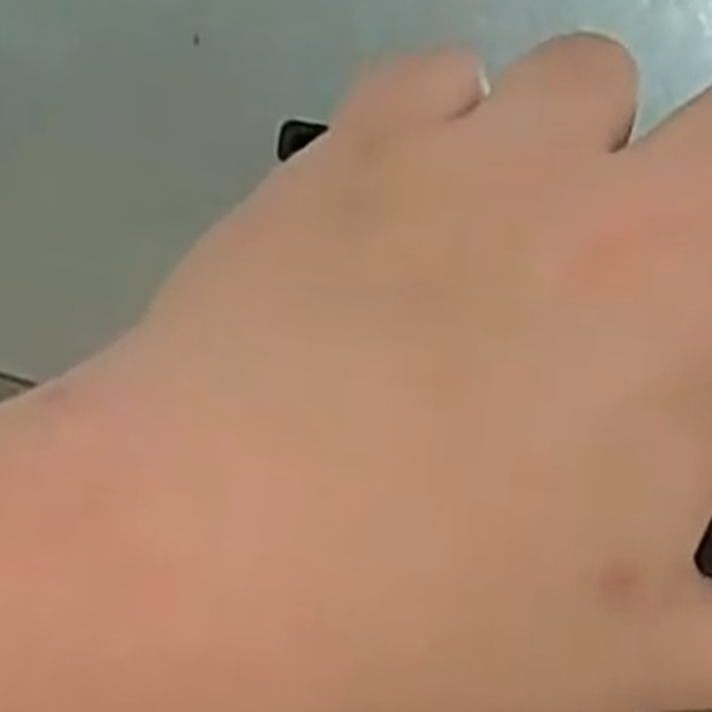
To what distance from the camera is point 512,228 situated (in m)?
0.189

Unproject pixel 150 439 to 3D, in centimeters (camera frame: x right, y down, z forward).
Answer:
(-2.8, 1.2, 18.9)

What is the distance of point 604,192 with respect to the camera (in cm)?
19.4

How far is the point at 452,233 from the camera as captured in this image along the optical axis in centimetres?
18.9

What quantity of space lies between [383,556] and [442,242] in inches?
1.74

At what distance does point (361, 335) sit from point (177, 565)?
0.039m

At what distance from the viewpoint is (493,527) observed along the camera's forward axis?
17.9 cm

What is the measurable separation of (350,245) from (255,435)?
0.097ft

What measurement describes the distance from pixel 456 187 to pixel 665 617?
72 mm

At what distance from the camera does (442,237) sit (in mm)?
189

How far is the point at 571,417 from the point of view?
18.0 centimetres

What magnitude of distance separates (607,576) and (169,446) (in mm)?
64

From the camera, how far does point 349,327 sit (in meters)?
0.185

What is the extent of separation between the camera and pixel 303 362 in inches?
7.31

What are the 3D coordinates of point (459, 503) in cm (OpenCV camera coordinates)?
(1.4, 2.0, 17.8)

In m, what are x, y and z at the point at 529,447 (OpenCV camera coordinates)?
(0.023, 0.012, 0.179)

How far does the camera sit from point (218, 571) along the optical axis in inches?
7.20

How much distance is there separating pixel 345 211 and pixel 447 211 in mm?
15
